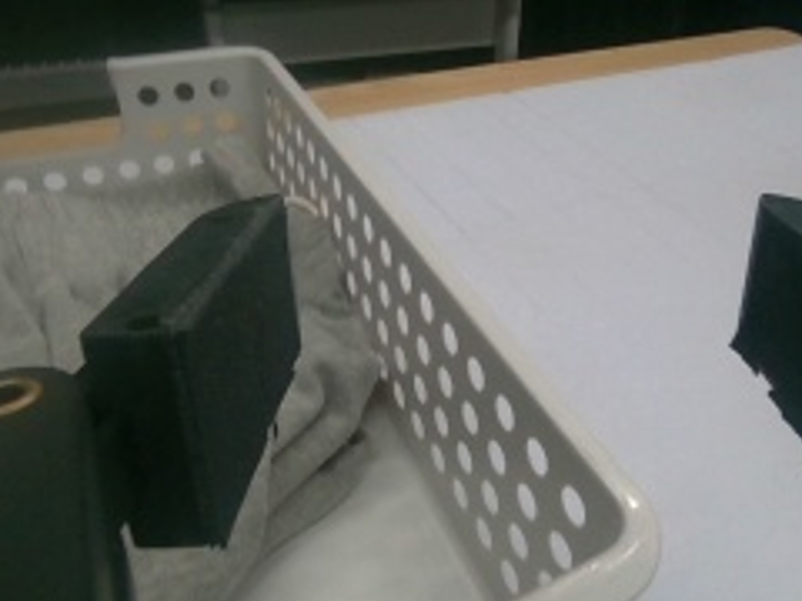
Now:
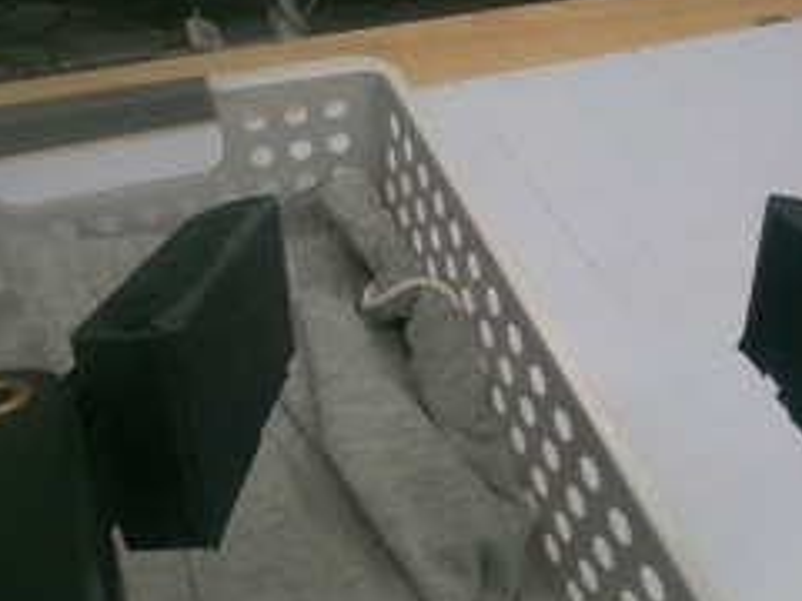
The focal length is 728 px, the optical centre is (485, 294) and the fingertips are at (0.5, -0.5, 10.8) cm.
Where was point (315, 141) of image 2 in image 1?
[204, 116]
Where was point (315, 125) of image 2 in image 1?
[203, 101]
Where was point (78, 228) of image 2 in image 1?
out of view
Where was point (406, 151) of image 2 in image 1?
[285, 122]
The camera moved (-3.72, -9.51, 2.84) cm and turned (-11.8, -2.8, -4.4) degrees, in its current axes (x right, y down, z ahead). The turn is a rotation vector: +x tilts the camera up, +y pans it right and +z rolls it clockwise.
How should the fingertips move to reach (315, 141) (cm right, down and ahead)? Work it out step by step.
Match in image 1: (204, 116)
Lens distortion: small
With the camera's turn undone = (204, 116) rotated by (11.8, 2.8, 4.4) degrees = (245, -71)
Shift in y = -71 − 141 = -212 px
Pixels from centre = -71 − 294 = -365 px
Depth = (focal length × move down − pixels from centre × move ahead) / shift = (728 × (-9.51) − (-365) × 2.84) / (-212) = (-6923.28 − (-1036.6)) / (-212) = -5886.68 / (-212) = 27.8 cm
Right of the camera = (x − centre x) × depth / focal length = (315 − 485) × 27.8 / 728 = -6.5 cm
Down from the camera = (y − centre y) × depth / focal length = (141 − 294) × 27.8 / 728 = -5.8 cm
From the fingertips = (right, down, depth) − fingertips = (-6.5, -5.8, 27.8) − (0.5, -0.5, 10.8) = (-7.0, -5.3, 17.0) cm
Would the fingertips close on that exact spot? no
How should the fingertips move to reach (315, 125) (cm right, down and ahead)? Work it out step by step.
Match in image 1: (203, 101)
Lens distortion: small
With the camera's turn undone = (203, 101) rotated by (11.8, 2.8, 4.4) degrees = (244, -88)
Shift in y = -88 − 125 = -213 px
Pixels from centre = -88 − 294 = -382 px
Depth = (focal length × move down − pixels from centre × move ahead) / shift = (728 × (-9.51) − (-382) × 2.84) / (-213) = (-6923.28 − (-1084.88)) / (-213) = -5838.4 / (-213) = 27.4 cm
Right of the camera = (x − centre x) × depth / focal length = (315 − 485) × 27.4 / 728 = -6.4 cm
Down from the camera = (y − centre y) × depth / focal length = (125 − 294) × 27.4 / 728 = -6.4 cm
From the fingertips = (right, down, depth) − fingertips = (-6.4, -6.4, 27.4) − (0.5, -0.5, 10.8) = (-6.9, -5.9, 16.6) cm
Would the fingertips close on that exact spot? no
